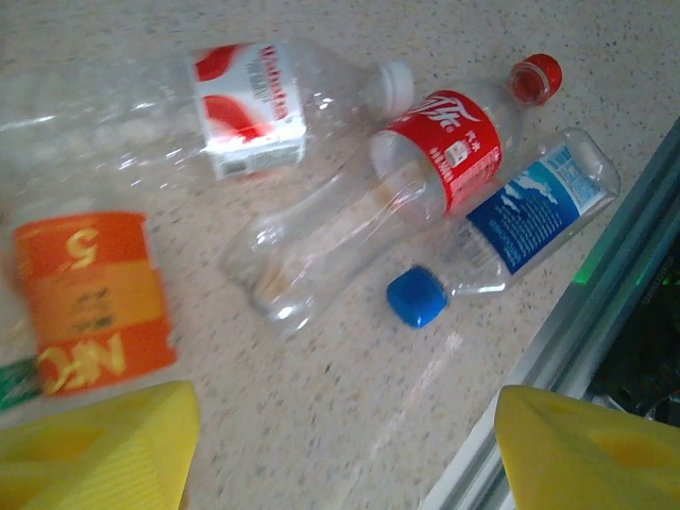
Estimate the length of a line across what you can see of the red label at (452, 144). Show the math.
Actual span ≈ 5.8 cm
Edges: (422, 101), (482, 185)
Span in the image = √((482 - 422)² + (185 - 101)²) = 103 px
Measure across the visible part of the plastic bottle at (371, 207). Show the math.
Actual span ≈ 24.0 cm
Edges: (249, 295), (560, 74)
Span in the image = √((560 - 249)² + (295 - 74)²) = 382 px
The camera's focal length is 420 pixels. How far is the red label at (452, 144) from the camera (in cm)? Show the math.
Distance from the camera = focal length · actual span / span in the image = 420 · 5.8 / 103 = 23.7 cm
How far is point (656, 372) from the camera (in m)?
0.283
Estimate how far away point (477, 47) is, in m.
0.305
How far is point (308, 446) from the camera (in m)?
0.240
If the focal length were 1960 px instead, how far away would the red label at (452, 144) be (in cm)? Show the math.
Distance from the camera = focal length · actual span / span in the image = 1960 · 5.8 / 103 = 110.4 cm
